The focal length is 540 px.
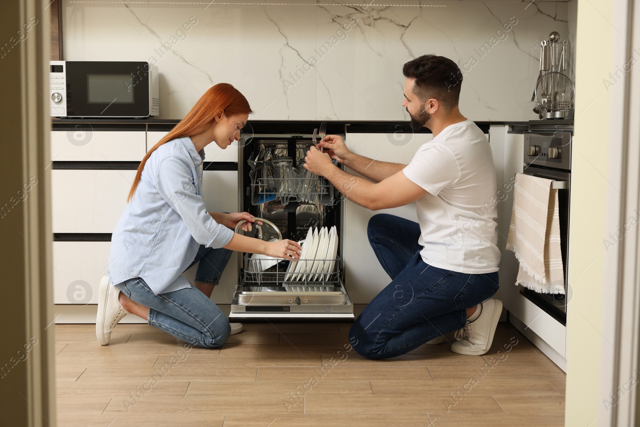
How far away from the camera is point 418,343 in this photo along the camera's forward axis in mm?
2047

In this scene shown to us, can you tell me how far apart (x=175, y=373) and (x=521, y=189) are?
4.87ft

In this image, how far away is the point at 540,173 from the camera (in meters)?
2.09

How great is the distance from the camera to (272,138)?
251 cm

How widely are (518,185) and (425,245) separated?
0.46m

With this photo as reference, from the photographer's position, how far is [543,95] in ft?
7.75

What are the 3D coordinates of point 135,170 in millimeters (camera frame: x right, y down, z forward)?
(-804, -186, 2328)

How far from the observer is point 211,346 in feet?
6.96

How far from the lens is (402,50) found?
2713mm

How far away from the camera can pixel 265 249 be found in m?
1.94

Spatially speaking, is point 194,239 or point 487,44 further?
point 487,44

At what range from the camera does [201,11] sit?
2.69m

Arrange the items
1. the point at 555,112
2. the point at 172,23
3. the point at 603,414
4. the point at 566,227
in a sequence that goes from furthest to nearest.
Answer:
the point at 172,23 → the point at 555,112 → the point at 566,227 → the point at 603,414

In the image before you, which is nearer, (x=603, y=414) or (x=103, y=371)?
(x=603, y=414)

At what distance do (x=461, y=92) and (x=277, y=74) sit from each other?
3.09 feet

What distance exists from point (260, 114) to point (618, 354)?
209cm

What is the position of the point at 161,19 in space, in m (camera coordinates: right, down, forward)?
(-0.80, -0.97, 2.69)

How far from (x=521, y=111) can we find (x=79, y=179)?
2.14m

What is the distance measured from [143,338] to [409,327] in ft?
3.67

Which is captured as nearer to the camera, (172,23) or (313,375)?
(313,375)

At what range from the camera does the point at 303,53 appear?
271cm

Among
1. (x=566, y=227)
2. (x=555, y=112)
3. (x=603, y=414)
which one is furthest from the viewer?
(x=555, y=112)

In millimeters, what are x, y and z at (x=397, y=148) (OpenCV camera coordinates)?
(346, -288, 2381)
